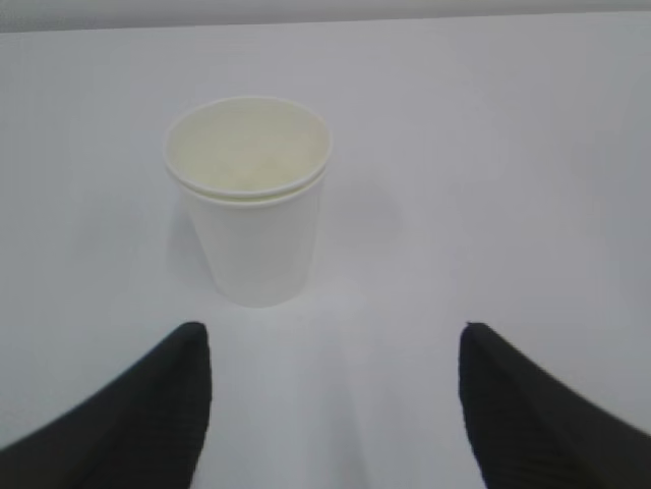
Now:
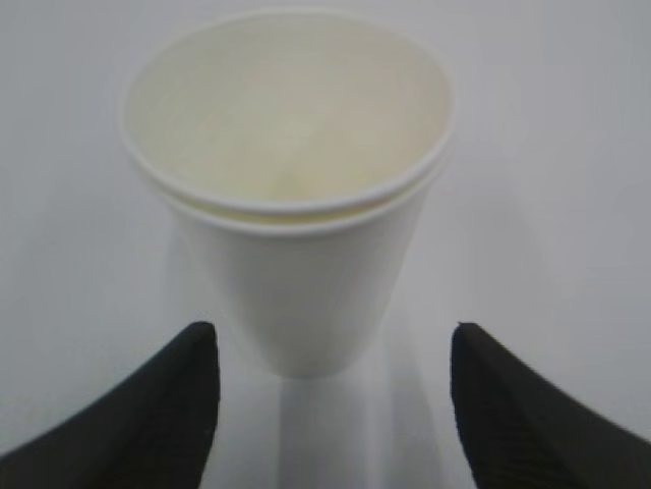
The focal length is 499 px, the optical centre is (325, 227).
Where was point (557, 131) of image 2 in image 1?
[428, 155]
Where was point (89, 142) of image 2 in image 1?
[98, 177]
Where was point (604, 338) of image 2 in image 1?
[448, 278]
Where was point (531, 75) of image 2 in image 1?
[412, 117]
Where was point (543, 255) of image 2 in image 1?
[415, 233]
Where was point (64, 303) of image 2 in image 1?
[102, 282]
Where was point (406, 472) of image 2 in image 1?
[331, 356]
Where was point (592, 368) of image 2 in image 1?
[440, 294]
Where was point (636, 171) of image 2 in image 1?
[476, 178]
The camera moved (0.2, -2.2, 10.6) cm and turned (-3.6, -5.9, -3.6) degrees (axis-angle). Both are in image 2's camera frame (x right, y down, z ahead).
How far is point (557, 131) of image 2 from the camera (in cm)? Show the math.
Match in image 1: (428, 155)
Lens distortion: small
Corrected for the turn = (428, 155) rotated by (3.6, 5.9, 3.6) degrees = (490, 129)
Parallax in x = 490 - 557 = -67 px
Pixels from centre = 490 - 325 = 165 px
Depth = (focal length × move right - pixels from centre × move ahead) / parallax = (499 × 0.2 - 165 × 10.6) / (-67) = (99.8 - 1749) / (-67) = -1649.2 / (-67) = 24.6 cm
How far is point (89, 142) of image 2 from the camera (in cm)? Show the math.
Match in image 1: (98, 177)
Lens distortion: small
Corrected for the turn = (98, 177) rotated by (3.6, 5.9, 3.6) degrees = (160, 136)
Parallax in x = 160 - 89 = 71 px
Pixels from centre = 160 - 325 = -165 px
Depth = (focal length × move right - pixels from centre × move ahead) / parallax = (499 × 0.2 - (-165) × 10.6) / 71 = (99.8 - (-1749)) / 71 = 1848.8 / 71 = 26.0 cm
